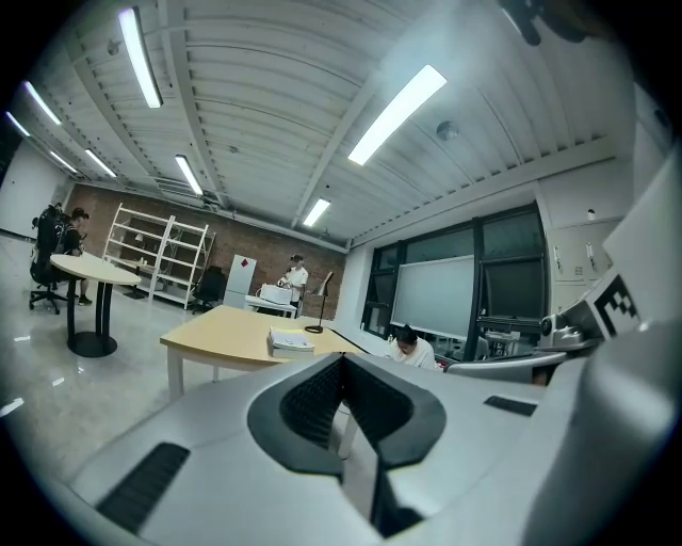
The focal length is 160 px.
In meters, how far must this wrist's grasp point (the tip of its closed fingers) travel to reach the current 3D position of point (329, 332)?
1.303

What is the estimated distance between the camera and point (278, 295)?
2.408 m

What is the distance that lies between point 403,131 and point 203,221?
4.847 metres

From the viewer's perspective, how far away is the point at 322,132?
60.27 inches

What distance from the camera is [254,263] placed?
11.377 ft

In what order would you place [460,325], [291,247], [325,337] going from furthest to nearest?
[291,247], [460,325], [325,337]

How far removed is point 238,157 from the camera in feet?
6.652

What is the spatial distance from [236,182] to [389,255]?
379.7cm

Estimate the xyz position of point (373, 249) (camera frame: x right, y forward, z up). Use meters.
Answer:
(0.899, 4.206, 0.668)

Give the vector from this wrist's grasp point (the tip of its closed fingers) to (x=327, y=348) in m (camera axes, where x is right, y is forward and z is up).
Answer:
(-0.078, 0.776, -0.378)

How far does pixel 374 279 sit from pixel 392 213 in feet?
5.610

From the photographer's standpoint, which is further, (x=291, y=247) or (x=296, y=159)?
(x=291, y=247)

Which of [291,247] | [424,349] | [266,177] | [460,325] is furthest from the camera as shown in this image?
[291,247]

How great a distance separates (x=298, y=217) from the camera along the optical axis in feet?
11.517

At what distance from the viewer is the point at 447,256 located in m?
2.471

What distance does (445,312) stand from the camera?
2.170m

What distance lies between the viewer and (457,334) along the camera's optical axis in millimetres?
1909

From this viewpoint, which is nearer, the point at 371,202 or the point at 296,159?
the point at 296,159

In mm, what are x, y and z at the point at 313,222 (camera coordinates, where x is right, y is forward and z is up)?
(-542, 3264, 1085)

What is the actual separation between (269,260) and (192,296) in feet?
7.125

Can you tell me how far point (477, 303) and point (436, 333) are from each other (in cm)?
81.5

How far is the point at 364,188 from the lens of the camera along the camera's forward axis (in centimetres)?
242.9

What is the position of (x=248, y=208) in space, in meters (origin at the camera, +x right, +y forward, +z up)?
(-2.434, 3.817, 1.761)

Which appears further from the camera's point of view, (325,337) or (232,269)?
(232,269)

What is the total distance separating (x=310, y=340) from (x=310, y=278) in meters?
3.686

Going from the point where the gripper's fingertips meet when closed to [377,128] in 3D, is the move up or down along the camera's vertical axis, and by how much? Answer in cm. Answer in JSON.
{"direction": "up", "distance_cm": 133.1}

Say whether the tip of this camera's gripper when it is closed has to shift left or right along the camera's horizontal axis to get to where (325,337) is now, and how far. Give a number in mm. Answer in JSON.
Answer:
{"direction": "left", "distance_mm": 111}
